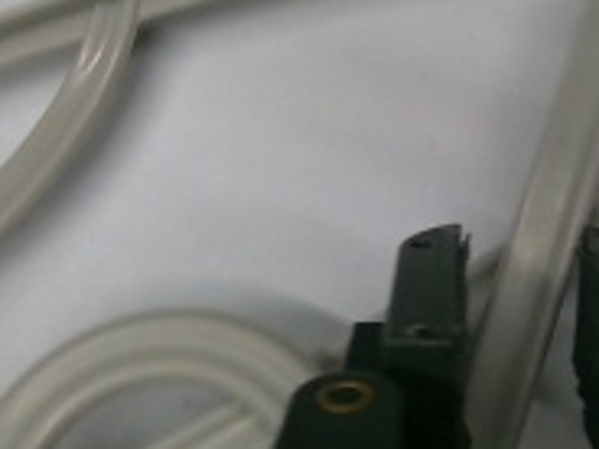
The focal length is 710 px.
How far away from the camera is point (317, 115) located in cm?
14.4

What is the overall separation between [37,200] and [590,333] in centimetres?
10.6

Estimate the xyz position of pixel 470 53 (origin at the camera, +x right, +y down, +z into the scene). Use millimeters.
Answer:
(34, -35, 140)

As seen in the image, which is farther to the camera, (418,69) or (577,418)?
(418,69)

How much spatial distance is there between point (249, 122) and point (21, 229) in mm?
49

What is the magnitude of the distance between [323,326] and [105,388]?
0.120 ft

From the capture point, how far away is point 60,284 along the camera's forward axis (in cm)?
14.7

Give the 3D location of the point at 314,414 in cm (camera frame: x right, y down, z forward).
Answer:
(0.2, 1.8, 6.8)

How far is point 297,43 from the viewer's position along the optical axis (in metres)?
0.151

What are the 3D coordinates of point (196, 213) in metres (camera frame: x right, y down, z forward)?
(-0.019, -0.002, 0.145)

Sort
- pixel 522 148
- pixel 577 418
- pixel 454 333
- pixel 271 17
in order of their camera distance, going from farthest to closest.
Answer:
1. pixel 271 17
2. pixel 522 148
3. pixel 577 418
4. pixel 454 333

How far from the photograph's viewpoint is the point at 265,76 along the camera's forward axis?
0.493 ft

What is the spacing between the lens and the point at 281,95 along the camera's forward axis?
0.148 m

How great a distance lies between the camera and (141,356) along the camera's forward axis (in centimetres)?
12.3

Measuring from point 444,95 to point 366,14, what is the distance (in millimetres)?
26

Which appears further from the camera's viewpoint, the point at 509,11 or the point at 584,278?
the point at 509,11

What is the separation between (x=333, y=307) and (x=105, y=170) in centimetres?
5.5

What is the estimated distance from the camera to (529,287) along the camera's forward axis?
0.299 ft

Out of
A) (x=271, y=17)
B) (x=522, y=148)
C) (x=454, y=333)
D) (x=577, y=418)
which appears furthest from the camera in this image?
(x=271, y=17)

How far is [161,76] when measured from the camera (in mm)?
156

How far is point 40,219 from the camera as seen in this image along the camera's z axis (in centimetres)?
15.3

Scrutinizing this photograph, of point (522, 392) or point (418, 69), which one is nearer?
point (522, 392)
